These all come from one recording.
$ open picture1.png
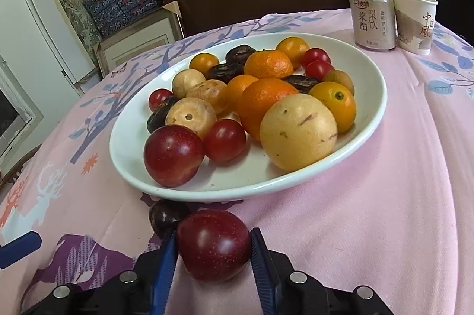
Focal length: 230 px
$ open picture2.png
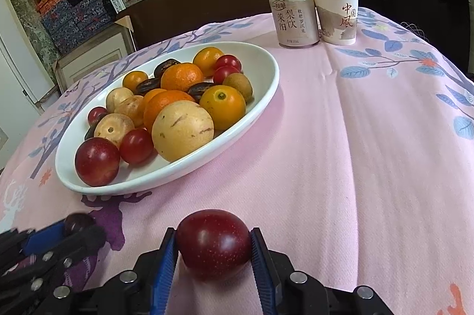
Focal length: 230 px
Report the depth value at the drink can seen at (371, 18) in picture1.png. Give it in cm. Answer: Somewhere near 18.3 cm.
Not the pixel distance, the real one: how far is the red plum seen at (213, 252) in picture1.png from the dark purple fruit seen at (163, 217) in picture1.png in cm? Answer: Roughly 4.6 cm in a straight line.
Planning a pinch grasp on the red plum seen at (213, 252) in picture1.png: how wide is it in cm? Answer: Roughly 3.5 cm.
